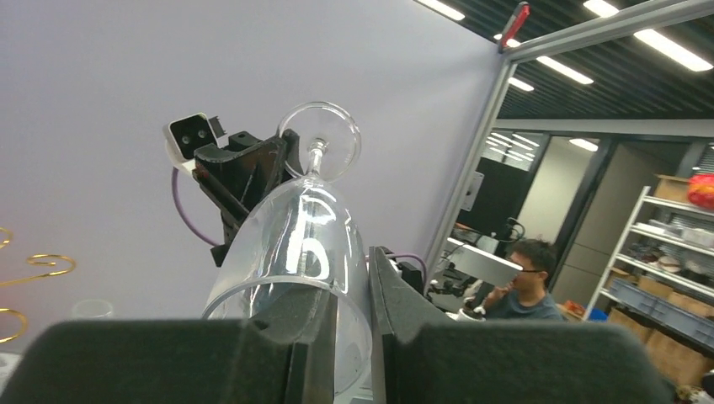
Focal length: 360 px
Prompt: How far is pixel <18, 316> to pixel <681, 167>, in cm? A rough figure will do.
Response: 508

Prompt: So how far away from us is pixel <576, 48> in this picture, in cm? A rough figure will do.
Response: 71

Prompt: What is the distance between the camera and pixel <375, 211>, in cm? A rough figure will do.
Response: 87

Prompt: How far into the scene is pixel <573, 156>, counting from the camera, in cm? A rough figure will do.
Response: 468

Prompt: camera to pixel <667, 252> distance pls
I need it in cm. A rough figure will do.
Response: 352

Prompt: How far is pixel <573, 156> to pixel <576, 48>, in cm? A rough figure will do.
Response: 463

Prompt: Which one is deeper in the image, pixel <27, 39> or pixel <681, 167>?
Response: pixel <681, 167>

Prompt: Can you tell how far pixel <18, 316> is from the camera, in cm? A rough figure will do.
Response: 75

